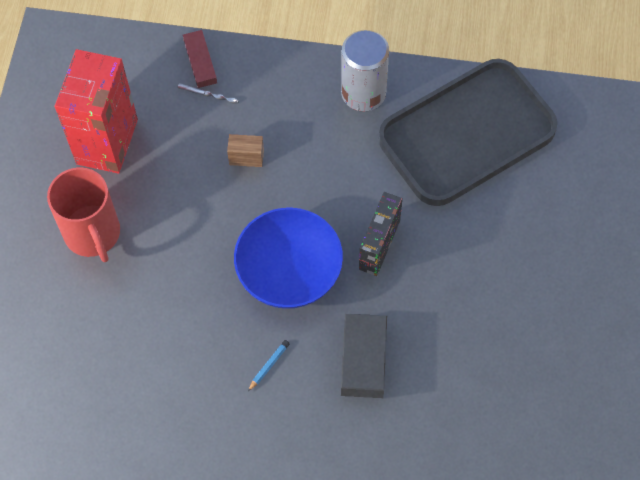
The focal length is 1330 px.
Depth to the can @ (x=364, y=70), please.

1.84 m

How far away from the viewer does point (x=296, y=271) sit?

1.84 m

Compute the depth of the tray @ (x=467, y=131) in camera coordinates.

1.93 m

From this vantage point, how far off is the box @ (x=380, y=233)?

1.79 m

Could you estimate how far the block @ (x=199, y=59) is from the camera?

1.97 m

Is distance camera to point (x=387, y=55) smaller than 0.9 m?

no

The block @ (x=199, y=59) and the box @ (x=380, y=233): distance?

0.41 m

